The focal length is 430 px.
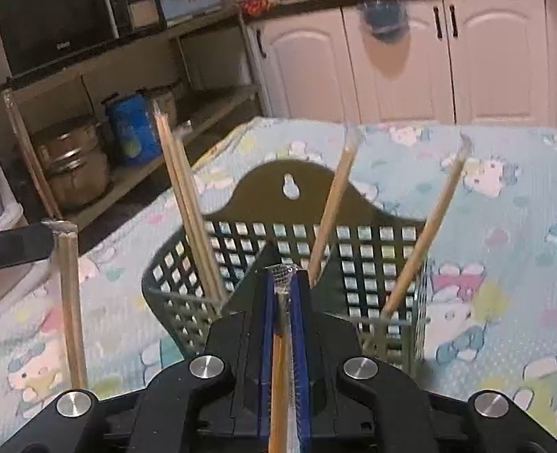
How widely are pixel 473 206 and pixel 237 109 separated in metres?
1.503

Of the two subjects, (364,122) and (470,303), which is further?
(364,122)

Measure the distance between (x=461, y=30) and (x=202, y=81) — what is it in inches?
46.53

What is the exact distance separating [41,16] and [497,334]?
3.586ft

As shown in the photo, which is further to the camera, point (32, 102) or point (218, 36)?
point (218, 36)

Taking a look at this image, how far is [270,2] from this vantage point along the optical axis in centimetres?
157.8

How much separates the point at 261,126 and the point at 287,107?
111.2 cm

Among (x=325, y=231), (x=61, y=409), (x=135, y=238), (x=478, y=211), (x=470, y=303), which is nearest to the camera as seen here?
(x=61, y=409)

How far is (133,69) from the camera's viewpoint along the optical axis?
5.270ft

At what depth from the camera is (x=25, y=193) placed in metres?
1.027

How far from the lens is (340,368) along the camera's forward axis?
82mm

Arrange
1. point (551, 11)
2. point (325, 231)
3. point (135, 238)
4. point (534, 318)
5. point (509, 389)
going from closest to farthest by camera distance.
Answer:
point (325, 231) → point (509, 389) → point (534, 318) → point (135, 238) → point (551, 11)

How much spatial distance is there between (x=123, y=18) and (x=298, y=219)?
1.118m

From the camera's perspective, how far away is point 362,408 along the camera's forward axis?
0.242 feet

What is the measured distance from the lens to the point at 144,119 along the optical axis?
1188 mm

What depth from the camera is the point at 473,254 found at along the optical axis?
0.381m

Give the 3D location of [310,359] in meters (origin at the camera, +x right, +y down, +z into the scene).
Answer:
(0.007, 0.028, 0.086)

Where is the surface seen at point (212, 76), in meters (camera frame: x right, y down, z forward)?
(-0.307, -0.687, 1.858)

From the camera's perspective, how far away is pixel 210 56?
179.9 centimetres

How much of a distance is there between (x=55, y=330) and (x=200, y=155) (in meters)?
1.197

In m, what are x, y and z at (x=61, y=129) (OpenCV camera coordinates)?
(-0.578, -0.244, 1.001)

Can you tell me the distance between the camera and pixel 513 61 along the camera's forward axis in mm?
1362

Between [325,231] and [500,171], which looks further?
[500,171]
